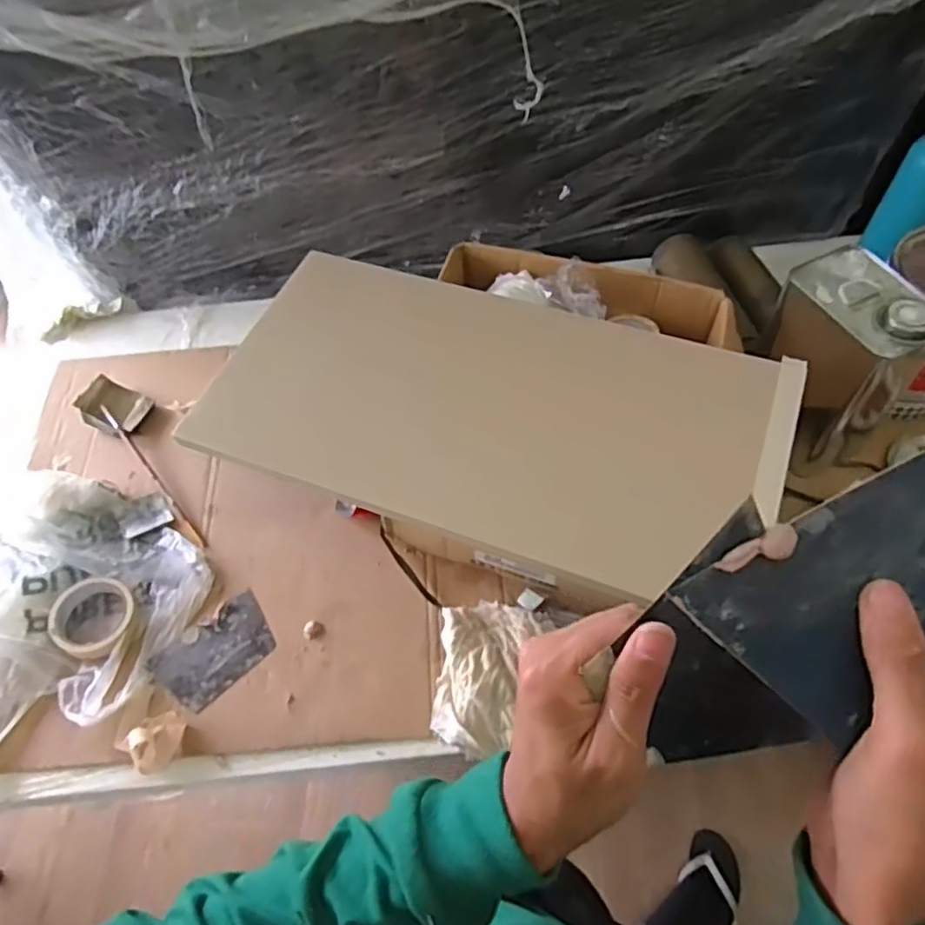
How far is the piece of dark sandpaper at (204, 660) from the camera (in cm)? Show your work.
Edge pixels: (156, 685), (258, 602)
True size ≈ 16.0 cm
Size in the image = √((258 − 156)² + (685 − 602)²) = 132 px
Focal length ≈ 680 px
Depth = focal length × true size ÷ size in the image = 680 × 16.0 ÷ 132 = 82.4 cm
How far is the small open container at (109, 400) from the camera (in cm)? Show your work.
Edge pixels: (82, 392), (142, 423)
True size ≈ 10.2 cm
Size in the image = √((142 − 82)² + (423 − 392)²) = 68 px
Depth = focal length × true size ÷ size in the image = 680 × 10.2 ÷ 68 = 102.0 cm
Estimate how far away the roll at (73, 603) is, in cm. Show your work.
Edge pixels: (47, 619), (132, 619)
True size ≈ 10.5 cm
Size in the image = 132 − 47 = 85 px
Depth = focal length × true size ÷ size in the image = 680 × 10.5 ÷ 85 = 84.0 cm
